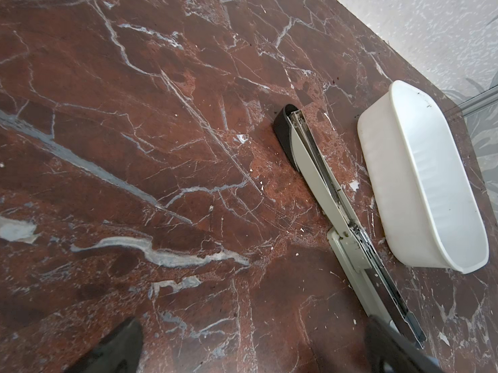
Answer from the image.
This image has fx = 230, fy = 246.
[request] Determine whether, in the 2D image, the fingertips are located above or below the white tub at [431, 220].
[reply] Below
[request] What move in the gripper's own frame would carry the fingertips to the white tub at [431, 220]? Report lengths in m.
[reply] Right: 0.203 meters / down: 0.045 meters / forward: 0.153 meters
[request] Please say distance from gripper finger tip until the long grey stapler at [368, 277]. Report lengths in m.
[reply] About 0.200 meters
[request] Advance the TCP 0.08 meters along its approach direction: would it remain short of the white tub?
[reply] Yes
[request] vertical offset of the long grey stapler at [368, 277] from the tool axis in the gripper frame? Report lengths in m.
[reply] Down: 0.093 meters
